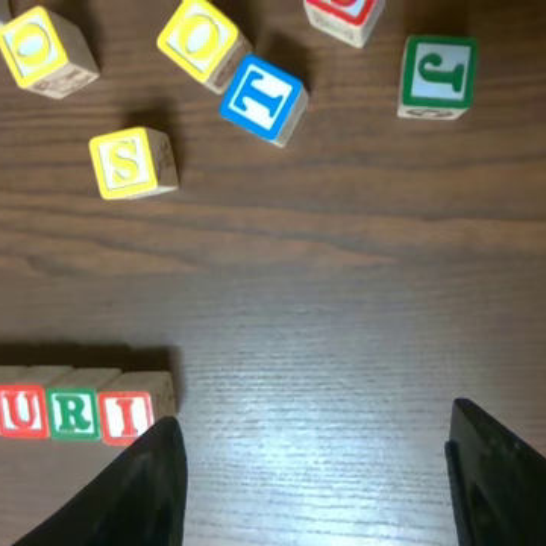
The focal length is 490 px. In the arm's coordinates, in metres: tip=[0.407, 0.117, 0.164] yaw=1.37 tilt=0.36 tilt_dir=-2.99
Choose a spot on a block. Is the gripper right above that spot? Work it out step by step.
Block: pixel (41, 43)
Spot straight below the gripper: (344, 306)
Offset right in the picture ≈ -0.144 m
Offset up in the picture ≈ 0.130 m
Picture right, in the arm's axes = (cos(yaw), sin(yaw)) = (cos(1.37), sin(1.37)) = (0.199, 0.980)
Picture up, in the arm's axes = (-sin(yaw), cos(yaw)) = (-0.980, 0.199)
Move = offset right * picture right + offset up * picture up = -0.144 * (0.199, 0.980) + 0.130 * (-0.980, 0.199) = (-0.156, -0.115) m
Target = tip + move = (0.407, 0.117) + (-0.156, -0.115) = (0.251, 0.002) m
Distance to move = sqrt((-0.156)^2 + (-0.115)^2) = 0.194 m
Lined up (within 0.02 m)? 0.194 >= 0.02, so no
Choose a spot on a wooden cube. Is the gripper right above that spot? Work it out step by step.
Wooden cube: pixel (439, 62)
Spot straight below the gripper: (344, 306)
Offset right in the picture ≈ 0.041 m
Offset up in the picture ≈ 0.113 m
Picture right, in the arm's axes = (cos(yaw), sin(yaw)) = (cos(1.37), sin(1.37)) = (0.199, 0.980)
Picture up, in the arm's axes = (-sin(yaw), cos(yaw)) = (-0.980, 0.199)
Move = offset right * picture right + offset up * picture up = 0.041 * (0.199, 0.980) + 0.113 * (-0.980, 0.199) = (-0.103, 0.063) m
Target = tip + move = (0.407, 0.117) + (-0.103, 0.063) = (0.304, 0.180) m
Distance to move = sqrt((-0.103)^2 + 0.063^2) = 0.121 m
Lined up (within 0.02 m)? 0.121 >= 0.02, so no
